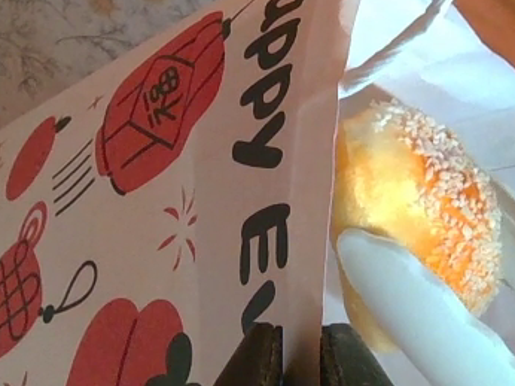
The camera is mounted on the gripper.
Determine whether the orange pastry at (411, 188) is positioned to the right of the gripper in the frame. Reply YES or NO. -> YES
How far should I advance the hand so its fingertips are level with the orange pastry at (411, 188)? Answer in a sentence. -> The orange pastry at (411, 188) lies ahead of the gripper tips, along the gripper axis, by 6.3 centimeters.
